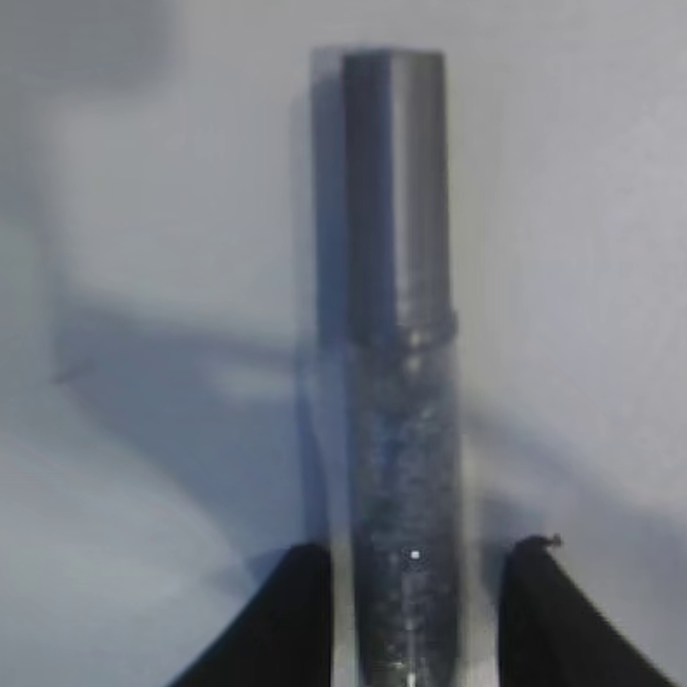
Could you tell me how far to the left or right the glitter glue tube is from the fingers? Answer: left by 0.002 m
